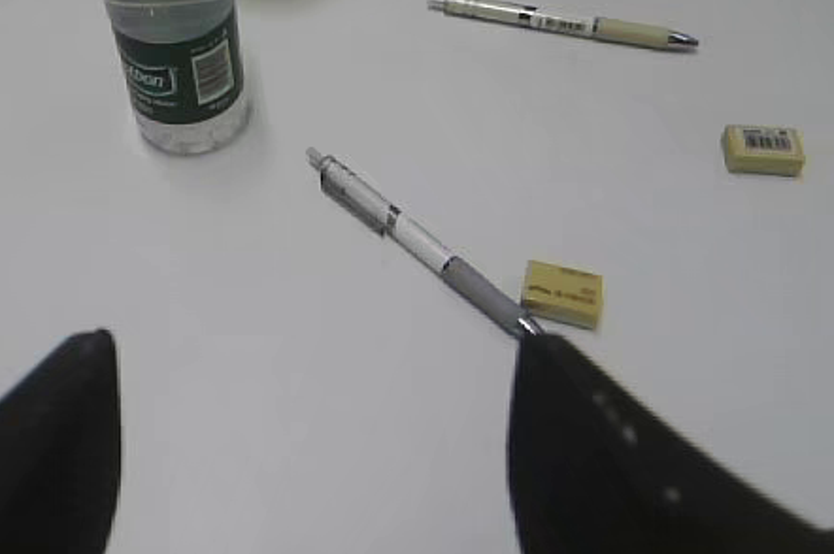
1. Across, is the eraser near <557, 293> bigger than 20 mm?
Yes.
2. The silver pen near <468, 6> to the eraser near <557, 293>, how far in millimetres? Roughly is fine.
Approx. 196 mm.
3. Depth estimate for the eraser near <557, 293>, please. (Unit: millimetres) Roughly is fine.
Approx. 396 mm.
